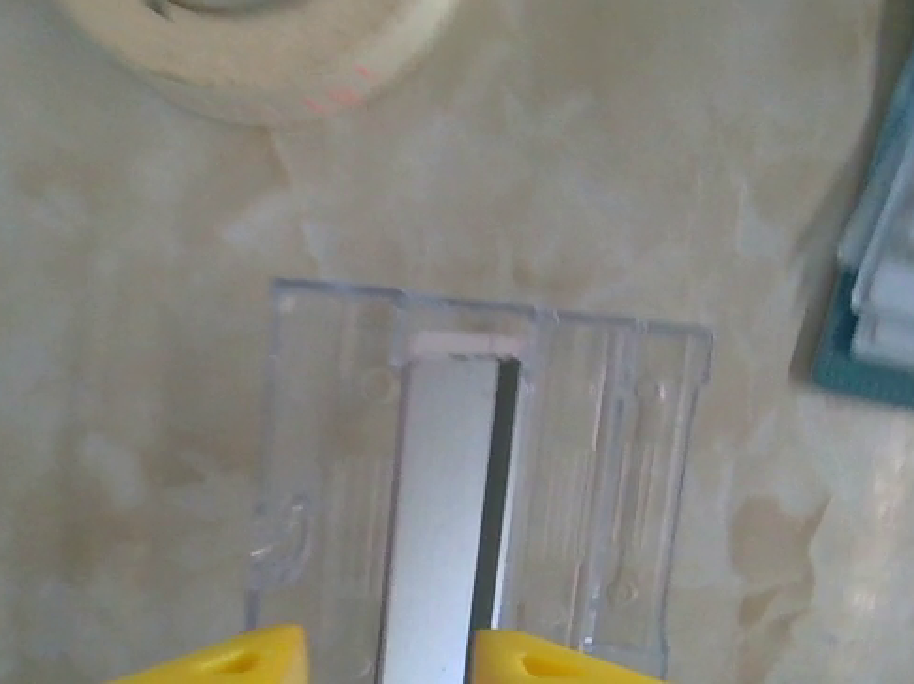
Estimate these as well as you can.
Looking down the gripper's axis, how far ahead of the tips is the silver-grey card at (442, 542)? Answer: ~5 centimetres
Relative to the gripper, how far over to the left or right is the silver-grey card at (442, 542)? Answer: 1 centimetre right
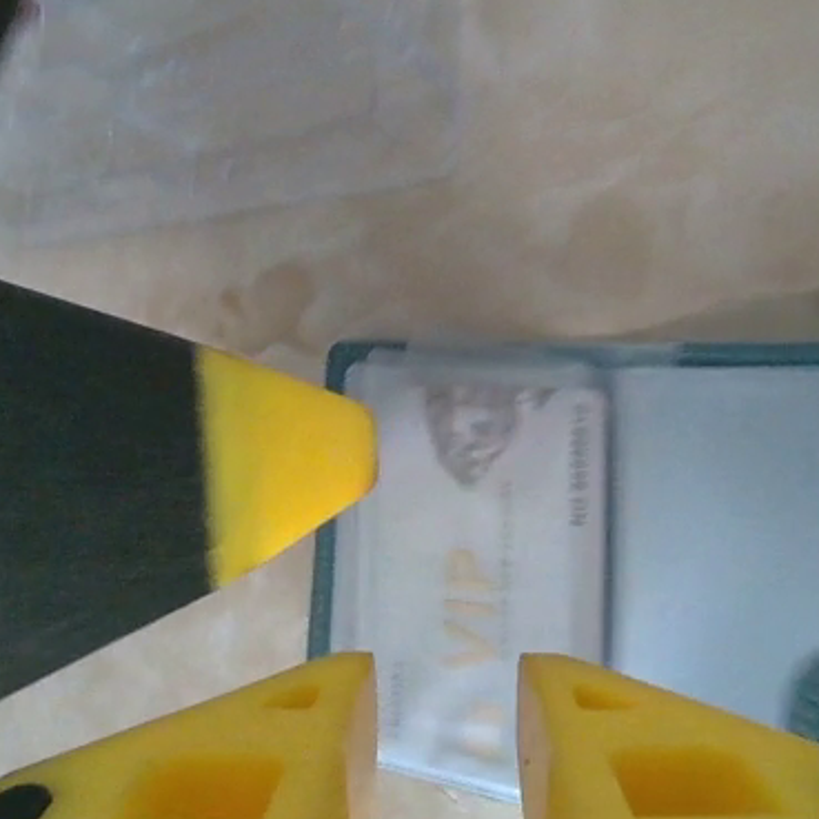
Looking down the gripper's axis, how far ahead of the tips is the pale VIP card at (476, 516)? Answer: ~9 centimetres
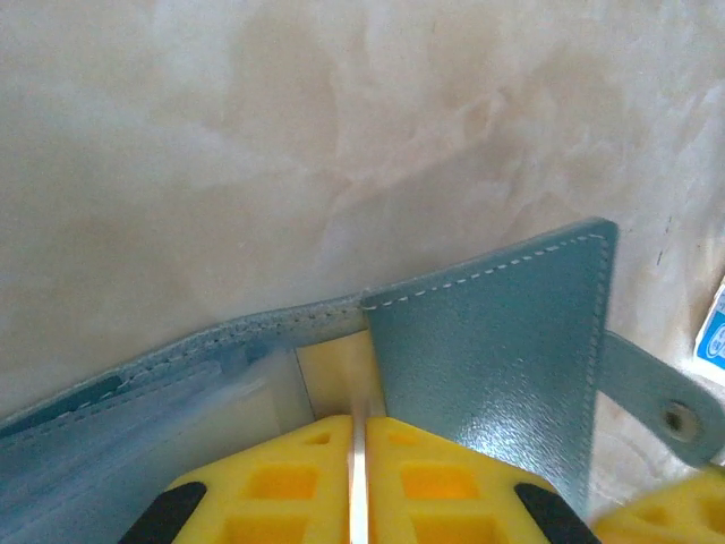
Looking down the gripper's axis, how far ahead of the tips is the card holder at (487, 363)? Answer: ~2 centimetres
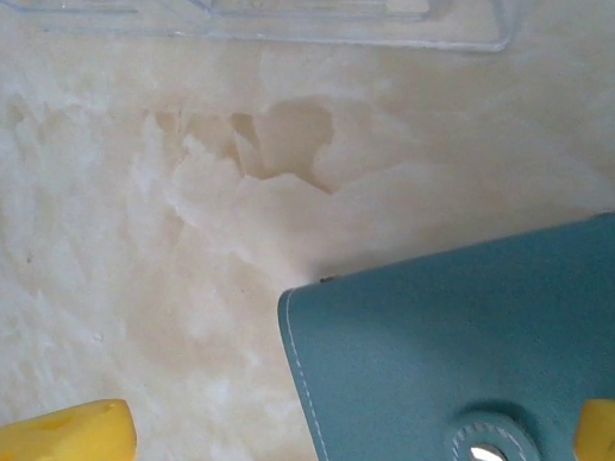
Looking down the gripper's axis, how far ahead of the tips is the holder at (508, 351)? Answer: ~2 centimetres
